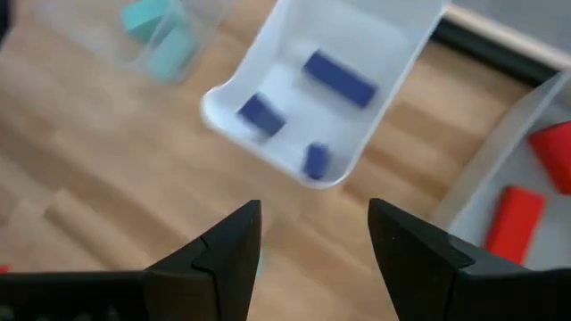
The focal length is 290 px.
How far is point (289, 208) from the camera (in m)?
0.309
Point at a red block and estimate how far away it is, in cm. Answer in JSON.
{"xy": [522, 203], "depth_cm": 25.7}
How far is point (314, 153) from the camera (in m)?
0.230
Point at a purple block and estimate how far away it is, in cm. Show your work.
Position in the image: (256, 111)
Opposite edges: (253, 125), (270, 108)
Apparent span = √((270 - 253)² + (125 - 108)²) = 24 px
Physical span ≈ 2.1 cm
Depth = focal length · physical span / apparent span = 290 · 2.1 / 24 = 25.4 cm
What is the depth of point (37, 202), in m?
0.359
